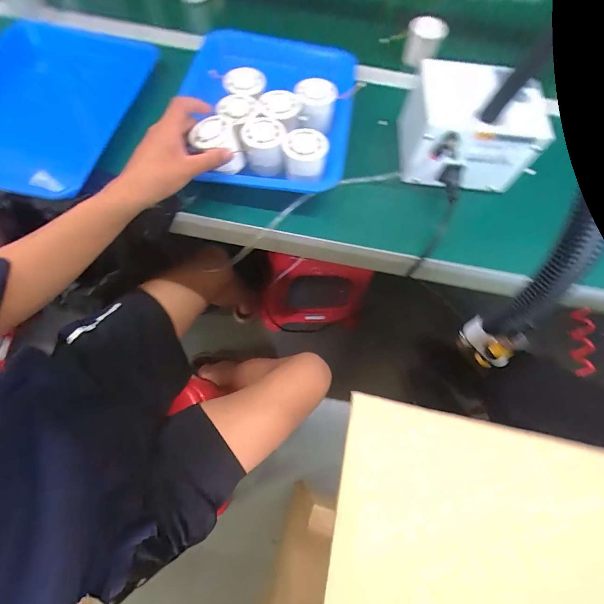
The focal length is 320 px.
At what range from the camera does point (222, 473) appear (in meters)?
0.505

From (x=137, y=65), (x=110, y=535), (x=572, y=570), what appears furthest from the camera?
(x=137, y=65)

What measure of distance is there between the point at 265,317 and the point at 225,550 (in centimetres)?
68.7

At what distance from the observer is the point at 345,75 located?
24.67 inches

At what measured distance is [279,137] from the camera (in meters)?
0.424

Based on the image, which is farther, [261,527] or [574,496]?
[261,527]

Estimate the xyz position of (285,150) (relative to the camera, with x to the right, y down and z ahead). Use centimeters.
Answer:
(-2.1, -19.6, 41.4)

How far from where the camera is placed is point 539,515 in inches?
8.97

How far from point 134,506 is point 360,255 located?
0.457 m

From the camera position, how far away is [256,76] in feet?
1.591

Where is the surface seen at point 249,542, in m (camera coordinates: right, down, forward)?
(-0.147, 0.677, 0.898)

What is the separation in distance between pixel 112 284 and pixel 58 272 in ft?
0.787

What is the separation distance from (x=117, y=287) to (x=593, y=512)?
702mm

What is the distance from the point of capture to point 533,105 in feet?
1.447

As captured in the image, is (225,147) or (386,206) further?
(386,206)

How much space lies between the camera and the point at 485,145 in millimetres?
421

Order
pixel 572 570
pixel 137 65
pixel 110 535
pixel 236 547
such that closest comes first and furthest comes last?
1. pixel 572 570
2. pixel 110 535
3. pixel 137 65
4. pixel 236 547

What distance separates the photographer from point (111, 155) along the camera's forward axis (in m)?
0.548

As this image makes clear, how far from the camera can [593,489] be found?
0.764 feet

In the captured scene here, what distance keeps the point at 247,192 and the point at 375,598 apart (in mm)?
443

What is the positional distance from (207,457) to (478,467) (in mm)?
422

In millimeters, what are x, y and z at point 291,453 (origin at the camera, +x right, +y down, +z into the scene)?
(-32, 482, 1015)

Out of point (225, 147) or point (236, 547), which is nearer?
point (225, 147)
